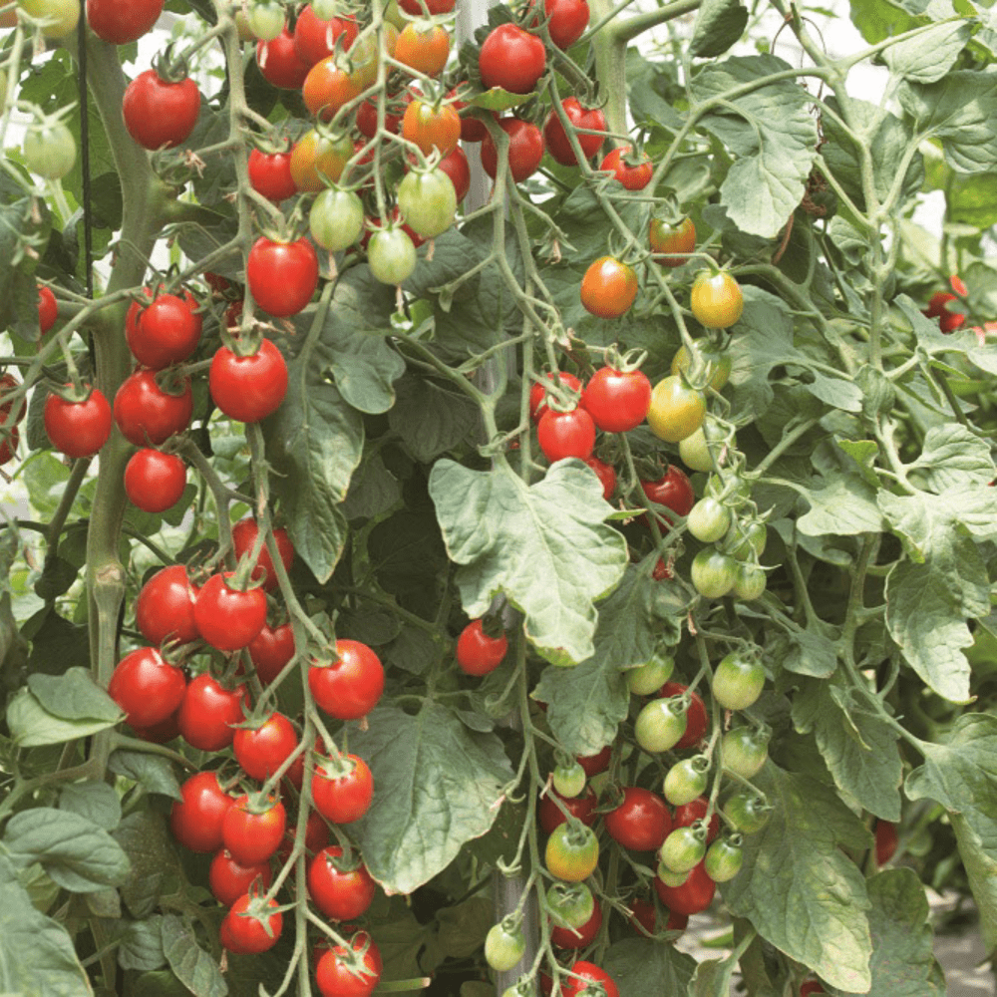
How far does the cherry tomato at <161, 110> lie from the point of view of this shot? Tell me briefly.
0.604 meters from the camera.
Tell me how far into the scene the green leaf at <808, 879> sits, measured from the camera. Tell me briefly.
Roughly 0.698 meters from the viewpoint.
please estimate depth for the spot at <330, 437>
Tell me briefly.
0.605 meters from the camera.
Tell me the distance from the camera to the spot at <431, 851>. Answer in a sentence.
That's 0.613 meters.
How much distance separates the camera from the spot at <158, 616>? Answer in a sentence.
I'd estimate 0.615 meters.
What is the true 3D distance from the green leaf at <808, 879> to the spot at <431, 851>? Tell me briefly.
Best guess: 0.172 meters.
Report the depth value at the spot at <858, 132>. Answer in a sentence.
It's about 0.739 meters away.
What distance is there between the spot at <158, 616> and the cherry tomato at <161, 110>? Tell me briefly.
approx 0.175 meters
